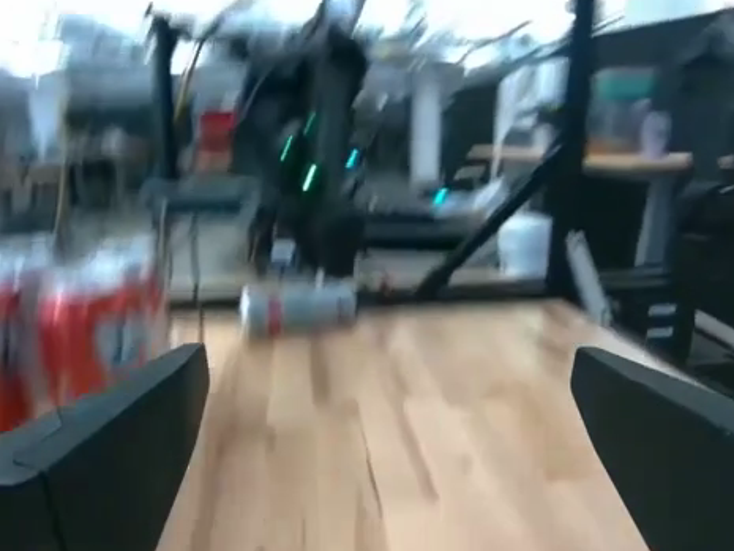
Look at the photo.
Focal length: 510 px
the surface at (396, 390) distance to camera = 0.542 m.
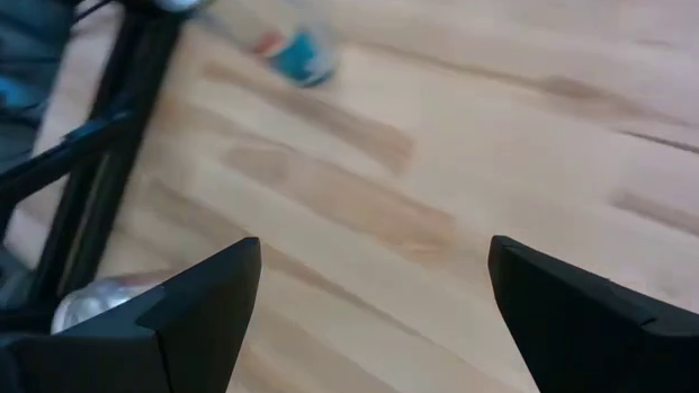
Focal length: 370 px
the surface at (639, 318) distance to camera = 0.065 m.
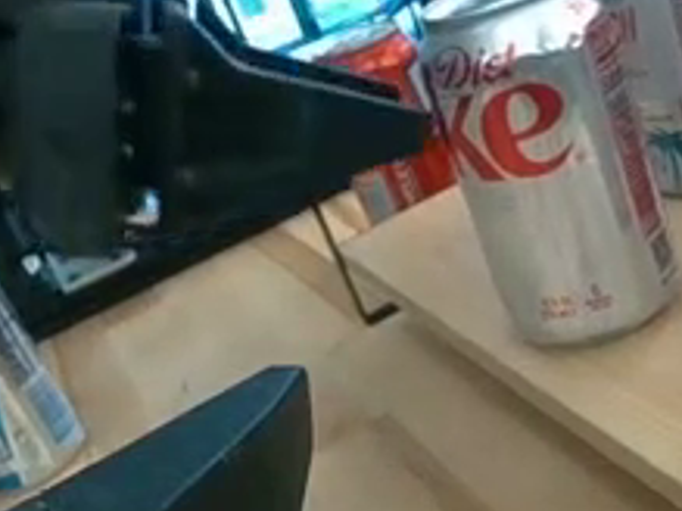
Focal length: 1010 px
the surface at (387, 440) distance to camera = 0.439 m.
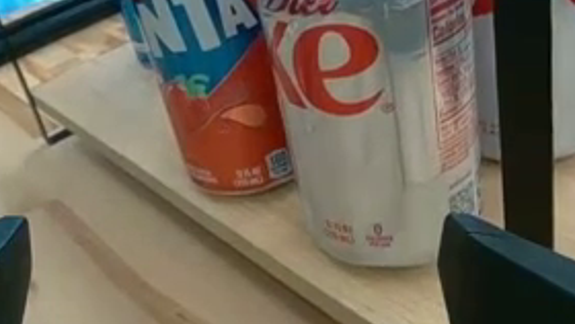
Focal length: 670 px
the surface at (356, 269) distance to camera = 0.269 m.
